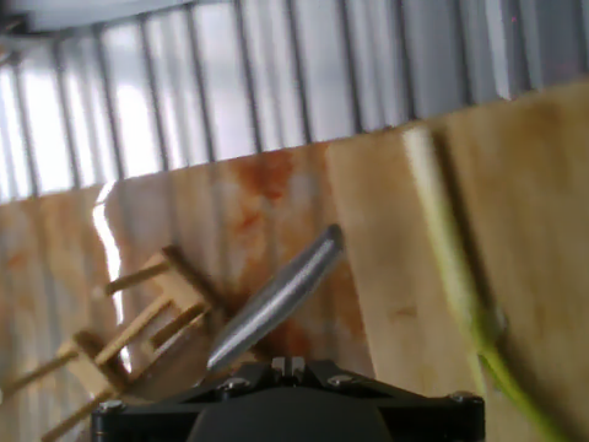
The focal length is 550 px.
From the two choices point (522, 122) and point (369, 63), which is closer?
point (522, 122)

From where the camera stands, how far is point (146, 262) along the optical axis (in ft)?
1.52

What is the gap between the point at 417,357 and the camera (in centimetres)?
40.6

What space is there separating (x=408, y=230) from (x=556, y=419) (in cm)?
16.7

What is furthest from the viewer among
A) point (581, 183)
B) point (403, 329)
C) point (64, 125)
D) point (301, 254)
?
point (64, 125)

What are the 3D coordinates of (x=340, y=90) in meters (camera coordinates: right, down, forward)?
(0.035, -0.098, 0.415)

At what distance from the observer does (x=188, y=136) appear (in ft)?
1.46

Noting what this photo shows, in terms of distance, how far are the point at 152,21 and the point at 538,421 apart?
411mm

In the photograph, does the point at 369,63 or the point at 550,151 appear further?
the point at 369,63

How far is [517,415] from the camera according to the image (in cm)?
39.5

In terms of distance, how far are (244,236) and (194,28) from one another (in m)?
0.17

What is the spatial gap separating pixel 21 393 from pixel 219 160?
27.9cm

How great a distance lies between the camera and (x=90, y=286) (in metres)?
0.47

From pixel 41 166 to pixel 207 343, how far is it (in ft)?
0.67

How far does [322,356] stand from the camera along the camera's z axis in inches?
17.26

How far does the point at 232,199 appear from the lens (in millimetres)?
440

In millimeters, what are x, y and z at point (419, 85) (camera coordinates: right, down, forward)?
(91, -99, 403)

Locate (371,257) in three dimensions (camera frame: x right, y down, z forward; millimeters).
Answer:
(56, 27, 406)

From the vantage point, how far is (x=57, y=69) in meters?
0.46

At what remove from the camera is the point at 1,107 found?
1.554ft

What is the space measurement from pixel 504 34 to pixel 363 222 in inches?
6.44

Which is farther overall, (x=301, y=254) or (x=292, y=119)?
(x=292, y=119)

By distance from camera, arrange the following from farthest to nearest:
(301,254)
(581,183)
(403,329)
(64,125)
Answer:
(64,125), (403,329), (581,183), (301,254)
